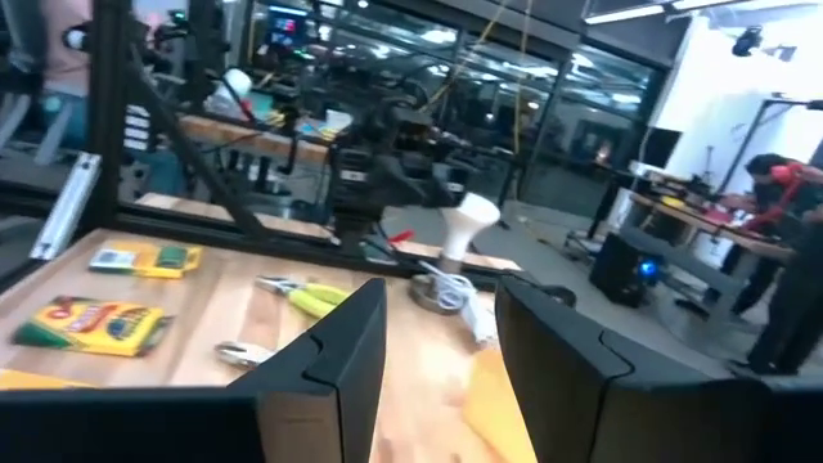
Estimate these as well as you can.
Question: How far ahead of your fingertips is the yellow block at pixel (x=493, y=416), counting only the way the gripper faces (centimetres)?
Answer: 21.5 centimetres

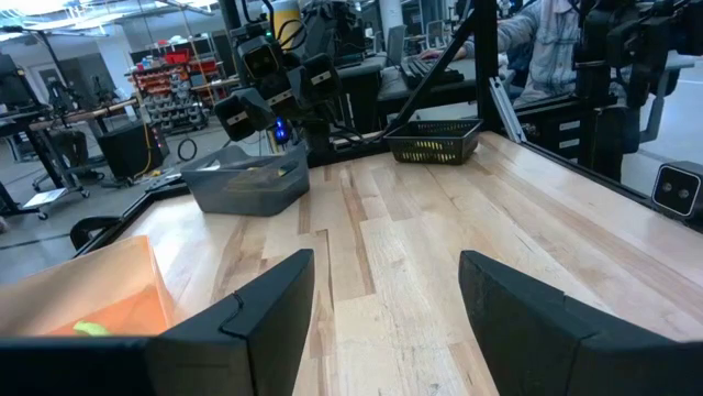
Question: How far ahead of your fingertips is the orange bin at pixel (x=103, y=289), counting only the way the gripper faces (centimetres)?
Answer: 24.6 centimetres

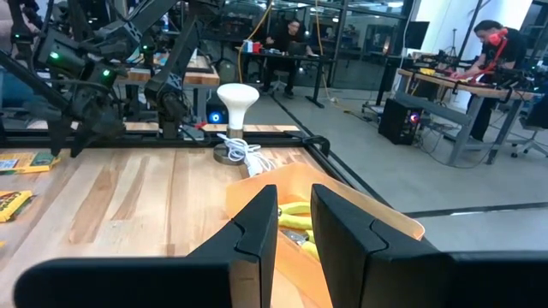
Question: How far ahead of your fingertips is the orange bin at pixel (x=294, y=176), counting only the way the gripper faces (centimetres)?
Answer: 39.9 centimetres

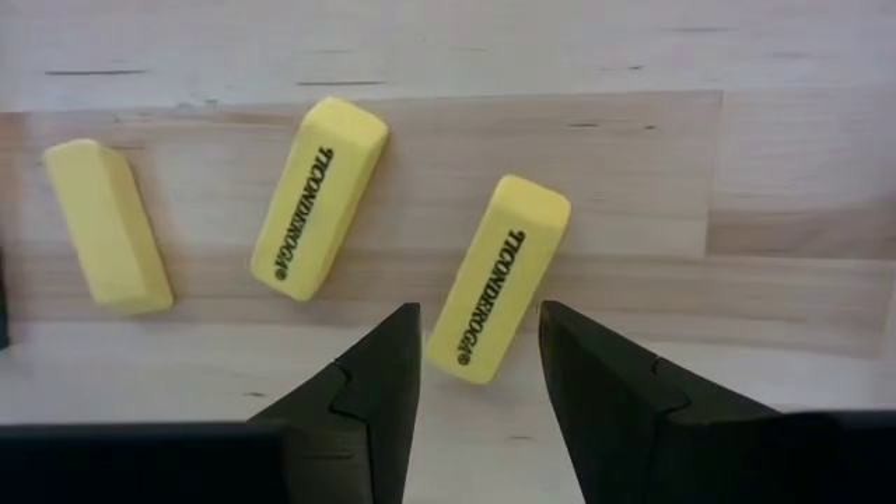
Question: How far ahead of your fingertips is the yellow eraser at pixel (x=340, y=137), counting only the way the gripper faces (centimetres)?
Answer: 3.2 centimetres

